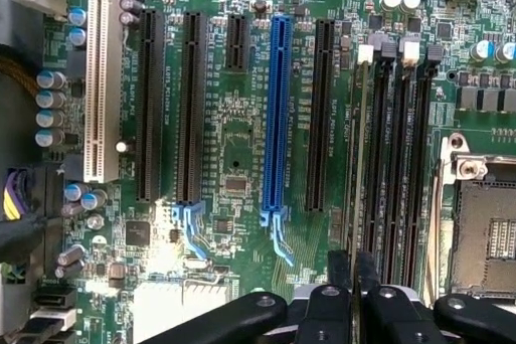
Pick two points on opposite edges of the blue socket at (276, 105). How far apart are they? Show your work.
Real size ≈ 10.7 cm
Endpoints: (276, 252), (277, 16)
Apparent size = sqrt((277 - 276)^2 + (252 - 16)^2) = 236 px
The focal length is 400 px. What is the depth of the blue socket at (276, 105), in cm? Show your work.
Distance = focal length * real size / apparent size = 400 * 10.7 / 236 = 18.1 cm
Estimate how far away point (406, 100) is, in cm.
18.8
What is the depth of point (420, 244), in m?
0.20
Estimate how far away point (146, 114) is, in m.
0.18
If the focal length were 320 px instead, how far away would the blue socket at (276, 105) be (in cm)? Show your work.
Distance = focal length * real size / apparent size = 320 * 10.7 / 236 = 14.5 cm
